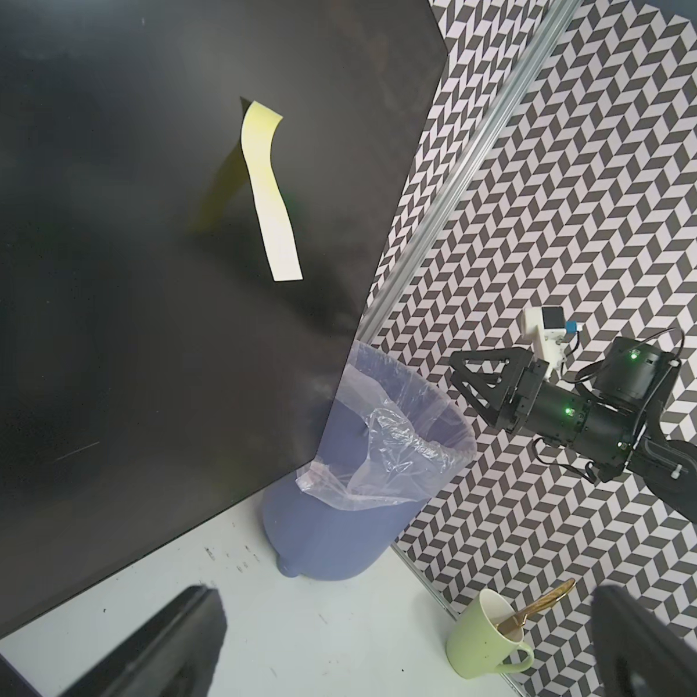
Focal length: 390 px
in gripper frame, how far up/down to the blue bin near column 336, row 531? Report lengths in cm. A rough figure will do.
31 centimeters down
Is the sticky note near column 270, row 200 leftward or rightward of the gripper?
left
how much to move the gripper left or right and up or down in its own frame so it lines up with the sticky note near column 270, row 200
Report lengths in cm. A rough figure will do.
5 centimeters left; 7 centimeters up
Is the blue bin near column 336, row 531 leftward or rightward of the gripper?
left
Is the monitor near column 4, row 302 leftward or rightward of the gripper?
left
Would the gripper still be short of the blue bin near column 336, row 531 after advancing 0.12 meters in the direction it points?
yes
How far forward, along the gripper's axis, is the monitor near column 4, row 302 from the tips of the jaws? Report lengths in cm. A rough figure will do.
approx. 6 centimeters
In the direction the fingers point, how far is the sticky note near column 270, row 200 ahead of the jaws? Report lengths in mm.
approx. 147 millimeters
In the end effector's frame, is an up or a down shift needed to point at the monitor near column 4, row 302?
up
